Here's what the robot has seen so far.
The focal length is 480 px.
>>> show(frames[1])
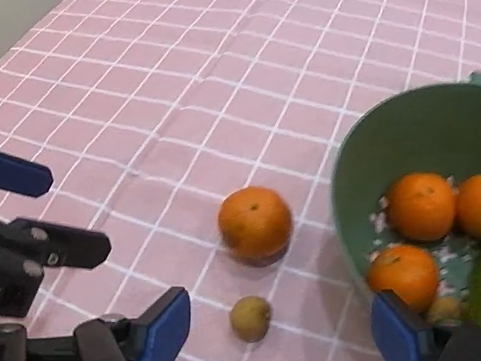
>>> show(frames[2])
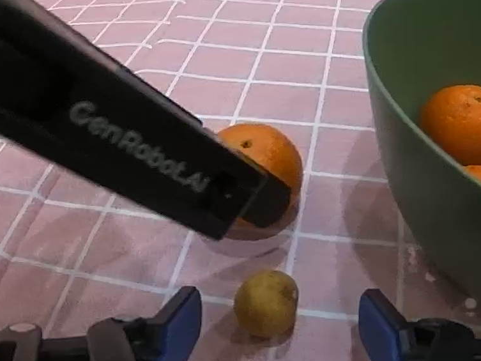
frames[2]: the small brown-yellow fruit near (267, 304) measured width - 0.023 m.
